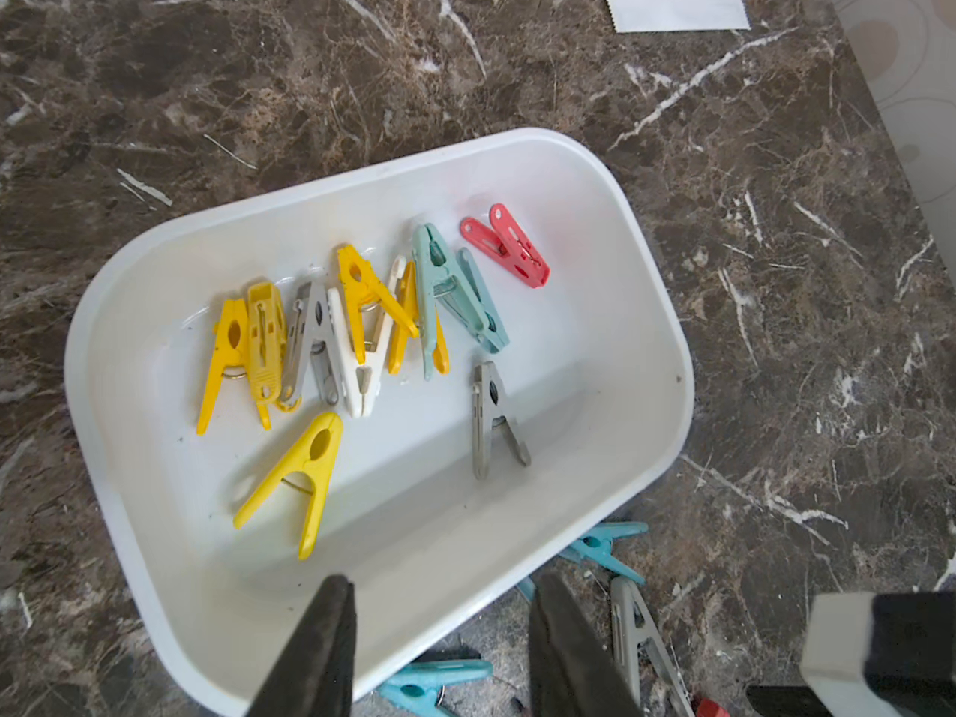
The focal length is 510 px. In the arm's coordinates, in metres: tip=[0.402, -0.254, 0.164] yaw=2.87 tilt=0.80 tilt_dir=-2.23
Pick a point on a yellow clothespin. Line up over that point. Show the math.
Yellow clothespin: at (310, 457)
Spot straight below the gripper: (325, 524)
Gap right in the image ≈ -0.008 m
Gap up in the image ≈ 0.026 m
Image right, in the arm's axes = (cos(yaw), sin(yaw)) = (cos(2.87), sin(2.87)) = (-0.963, 0.268)
Image up, in the arm's axes = (-sin(yaw), cos(yaw)) = (-0.268, -0.963)
Move = gap right × image right + gap up × image up = -0.008 × (-0.963, 0.268) + 0.026 × (-0.268, -0.963) = (0.001, -0.027) m
New position = tip + move = (0.402, -0.254) + (0.001, -0.027) = (0.403, -0.281) m
Distance to move = √(0.001² + (-0.027)²) = 0.027 m
Already lined up (within 0.02 m)? 0.027 ≥ 0.02, so no
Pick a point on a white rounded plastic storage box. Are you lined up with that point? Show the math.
White rounded plastic storage box: at (430, 535)
Spot straight below the gripper: (325, 524)
Gap right in the image ≈ 0.052 m
Gap up in the image ≈ -0.007 m
Image right, in the arm's axes = (cos(yaw), sin(yaw)) = (cos(2.87), sin(2.87)) = (-0.963, 0.268)
Image up, in the arm's axes = (-sin(yaw), cos(yaw)) = (-0.268, -0.963)
Move = gap right × image right + gap up × image up = 0.052 × (-0.963, 0.268) + (-0.007) × (-0.268, -0.963) = (-0.048, 0.021) m
New position = tip + move = (0.402, -0.254) + (-0.048, 0.021) = (0.354, -0.233) m
Distance to move = √((-0.048)² + 0.021²) = 0.052 m
Lined up (within 0.02 m)? 0.052 ≥ 0.02, so no
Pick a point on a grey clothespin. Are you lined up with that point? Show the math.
Grey clothespin: at (489, 398)
Spot straight below the gripper: (325, 524)
Gap right in the image ≈ 0.081 m
Gap up in the image ≈ 0.054 m
Image right, in the arm's axes = (cos(yaw), sin(yaw)) = (cos(2.87), sin(2.87)) = (-0.963, 0.268)
Image up, in the arm's axes = (-sin(yaw), cos(yaw)) = (-0.268, -0.963)
Move = gap right × image right + gap up × image up = 0.081 × (-0.963, 0.268) + 0.054 × (-0.268, -0.963) = (-0.092, -0.030) m
New position = tip + move = (0.402, -0.254) + (-0.092, -0.030) = (0.310, -0.284) m
Distance to move = √((-0.092)² + (-0.030)²) = 0.097 m
Lined up (within 0.02 m)? 0.097 ≥ 0.02, so no
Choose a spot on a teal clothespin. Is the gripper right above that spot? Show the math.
Teal clothespin: at (415, 688)
Spot straight below the gripper: (325, 524)
Gap right in the image ≈ 0.046 m
Gap up in the image ≈ -0.068 m
Image right, in the arm's axes = (cos(yaw), sin(yaw)) = (cos(2.87), sin(2.87)) = (-0.963, 0.268)
Image up, in the arm's axes = (-sin(yaw), cos(yaw)) = (-0.268, -0.963)
Move = gap right × image right + gap up × image up = 0.046 × (-0.963, 0.268) + (-0.068) × (-0.268, -0.963) = (-0.026, 0.078) m
New position = tip + move = (0.402, -0.254) + (-0.026, 0.078) = (0.376, -0.176) m
Distance to move = √((-0.026)² + 0.078²) = 0.082 m
Lined up (within 0.02 m)? 0.082 ≥ 0.02, so no
